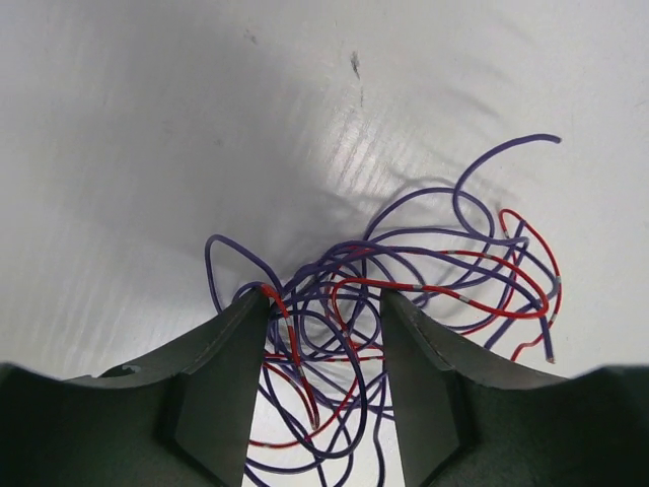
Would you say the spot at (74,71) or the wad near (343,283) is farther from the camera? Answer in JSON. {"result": "wad near (343,283)"}
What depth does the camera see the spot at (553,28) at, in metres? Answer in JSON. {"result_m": 0.137}
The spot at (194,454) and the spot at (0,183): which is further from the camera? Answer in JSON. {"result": "spot at (0,183)"}
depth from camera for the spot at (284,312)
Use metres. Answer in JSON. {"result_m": 0.147}
